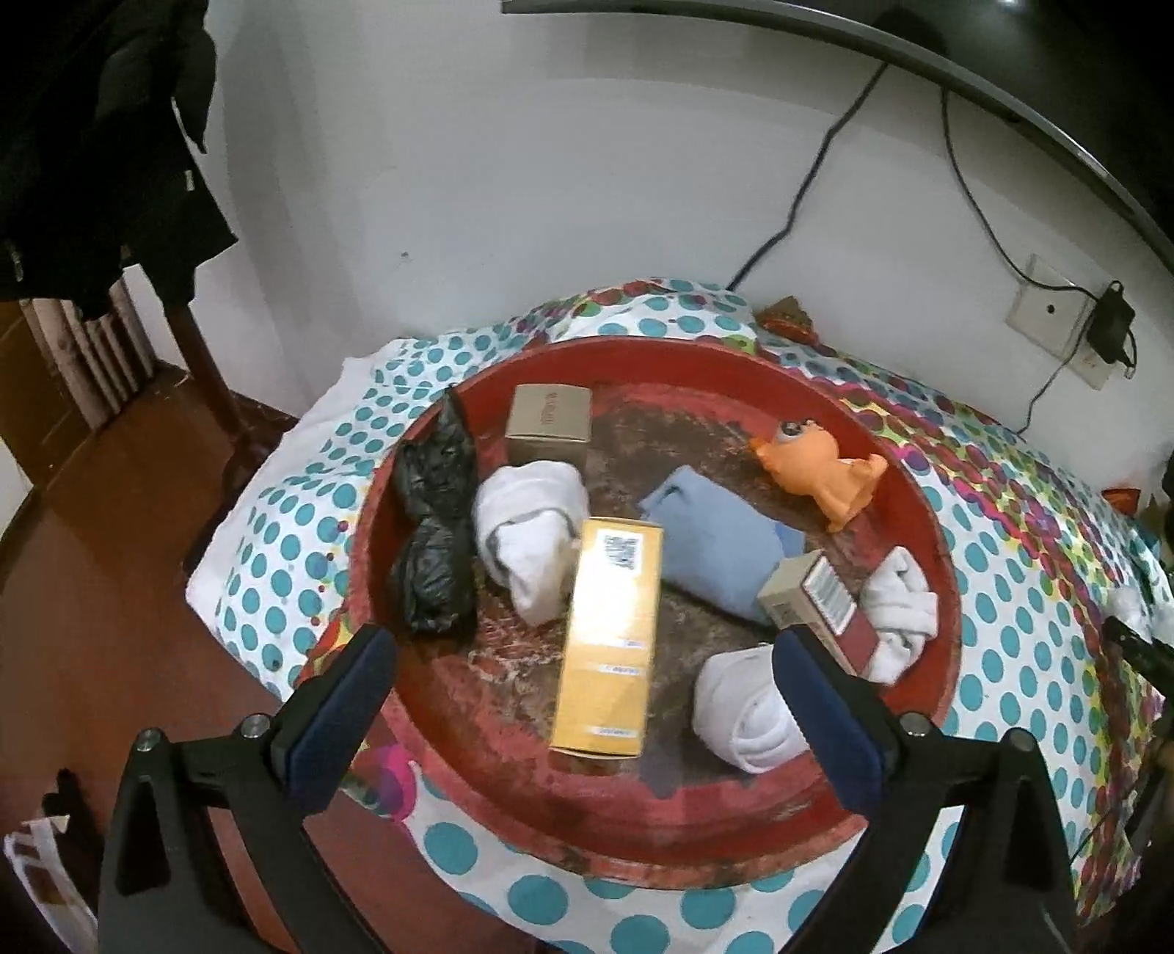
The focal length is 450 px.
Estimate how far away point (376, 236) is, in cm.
53.2
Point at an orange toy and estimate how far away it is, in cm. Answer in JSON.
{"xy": [800, 459], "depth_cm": 24.3}
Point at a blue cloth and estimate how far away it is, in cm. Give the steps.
Position in the image: (719, 551)
Edge pixels: (688, 591), (742, 500)
Apparent size = sqrt((742 - 688)**2 + (591 - 500)**2) = 106 px
Actual size ~ 5.2 cm
Depth = focal length * actual size / apparent size = 450 * 5.2 / 106 = 22.1 cm
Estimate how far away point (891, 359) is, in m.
0.379
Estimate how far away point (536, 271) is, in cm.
49.5
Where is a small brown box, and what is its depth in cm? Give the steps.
Position in the image: (548, 425)
Edge pixels: (508, 421), (590, 429)
Apparent size = sqrt((590 - 508)**2 + (429 - 421)**2) = 82 px
Actual size ~ 4.4 cm
Depth = focal length * actual size / apparent size = 450 * 4.4 / 82 = 24.1 cm
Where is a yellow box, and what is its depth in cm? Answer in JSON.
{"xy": [601, 710], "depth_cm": 13.7}
